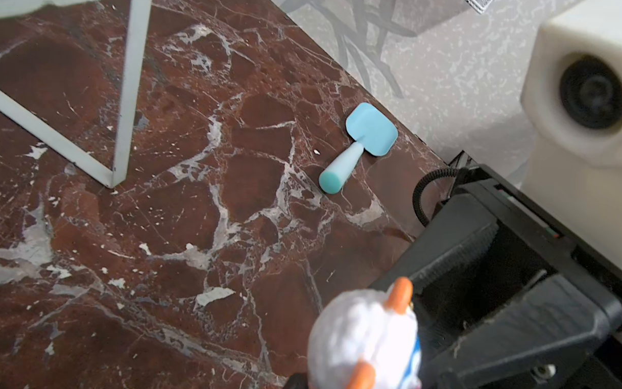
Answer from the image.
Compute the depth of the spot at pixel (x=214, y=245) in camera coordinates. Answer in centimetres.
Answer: About 30.3 centimetres
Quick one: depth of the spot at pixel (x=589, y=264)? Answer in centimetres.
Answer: About 10.7 centimetres
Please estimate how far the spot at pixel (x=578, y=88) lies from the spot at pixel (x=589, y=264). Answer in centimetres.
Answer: About 6.7 centimetres
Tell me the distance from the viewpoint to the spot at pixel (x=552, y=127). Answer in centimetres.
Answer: About 8.4 centimetres
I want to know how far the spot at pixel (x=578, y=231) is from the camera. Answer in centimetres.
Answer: About 11.2 centimetres
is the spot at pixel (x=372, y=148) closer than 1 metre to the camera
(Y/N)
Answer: Y
